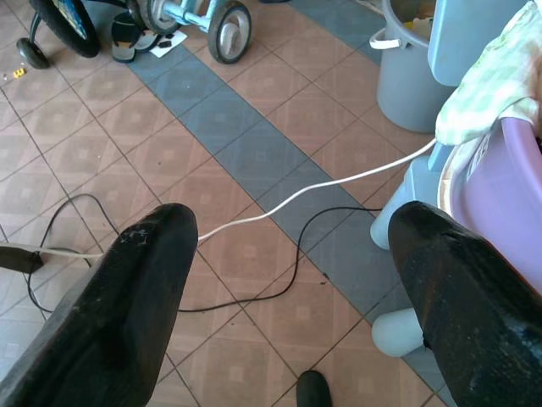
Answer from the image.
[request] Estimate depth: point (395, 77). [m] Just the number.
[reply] 0.826
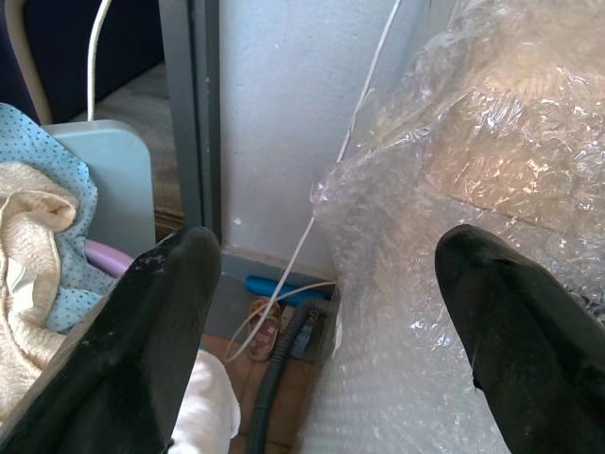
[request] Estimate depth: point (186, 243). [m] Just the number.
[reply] 0.086
